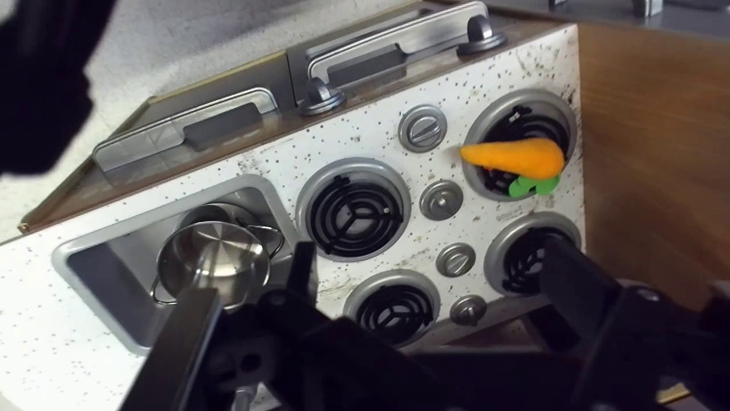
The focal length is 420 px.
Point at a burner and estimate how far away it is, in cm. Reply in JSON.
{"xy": [356, 217], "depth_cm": 47.3}
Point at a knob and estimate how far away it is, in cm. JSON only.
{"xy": [422, 129], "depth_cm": 45.2}
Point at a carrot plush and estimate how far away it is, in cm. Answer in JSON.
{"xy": [528, 157], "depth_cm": 43.5}
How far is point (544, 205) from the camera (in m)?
0.530
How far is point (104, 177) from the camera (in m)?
0.516
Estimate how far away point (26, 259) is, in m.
0.459
